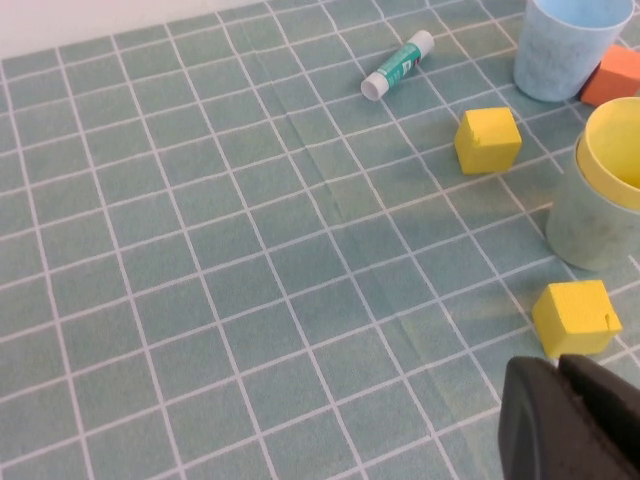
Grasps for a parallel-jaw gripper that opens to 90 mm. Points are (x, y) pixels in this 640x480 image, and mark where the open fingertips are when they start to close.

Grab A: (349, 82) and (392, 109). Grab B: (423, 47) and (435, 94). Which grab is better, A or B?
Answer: A

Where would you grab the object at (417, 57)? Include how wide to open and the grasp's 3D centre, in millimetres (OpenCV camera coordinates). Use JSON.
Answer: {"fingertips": [[381, 60], [419, 82]], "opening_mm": 41, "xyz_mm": [67, -151, 524]}

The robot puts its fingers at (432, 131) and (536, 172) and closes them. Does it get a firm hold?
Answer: No

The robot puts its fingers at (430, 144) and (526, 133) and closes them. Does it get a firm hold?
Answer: Yes

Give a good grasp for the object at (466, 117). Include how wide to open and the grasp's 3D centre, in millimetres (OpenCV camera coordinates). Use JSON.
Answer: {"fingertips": [[428, 151], [538, 150]], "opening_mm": 85, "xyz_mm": [125, -74, 472]}

